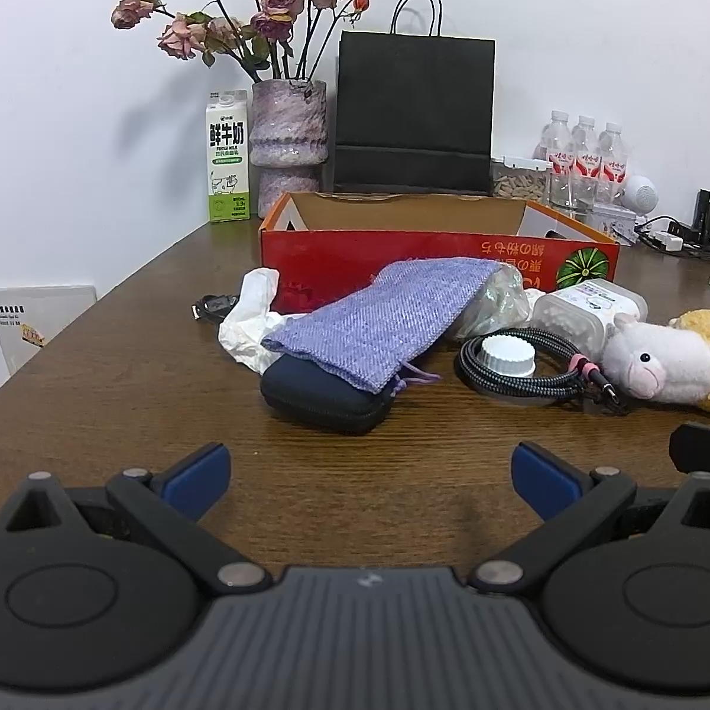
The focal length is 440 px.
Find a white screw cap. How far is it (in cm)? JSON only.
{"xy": [509, 356], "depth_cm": 28.3}
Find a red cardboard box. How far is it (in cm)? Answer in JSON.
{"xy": [328, 246], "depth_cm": 35.0}
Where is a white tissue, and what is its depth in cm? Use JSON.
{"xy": [249, 321], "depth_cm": 28.9}
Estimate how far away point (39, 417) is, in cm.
22.5
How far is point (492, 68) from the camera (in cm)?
59.9
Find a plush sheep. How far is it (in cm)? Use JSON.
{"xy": [699, 361], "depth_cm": 22.7}
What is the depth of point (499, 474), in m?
0.207
